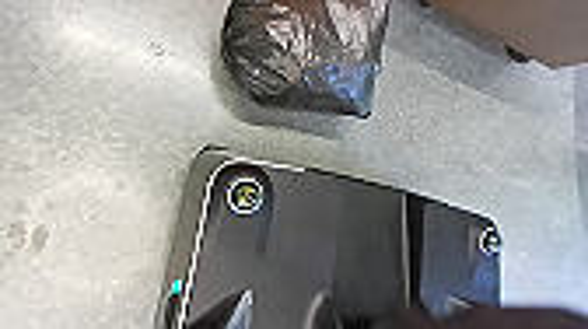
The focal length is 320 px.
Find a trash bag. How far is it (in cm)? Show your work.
Pixel: (306, 64)
Opposite edges: (225, 57), (379, 57)
Size in pixels = 379 − 225 = 154 px
True size ≈ 32.2 cm
Depth = focal length × true size / size in pixels = 320 × 32.2 / 154 = 66.9 cm
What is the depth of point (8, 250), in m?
0.624
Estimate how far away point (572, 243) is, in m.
1.360
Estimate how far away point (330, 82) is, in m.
0.655
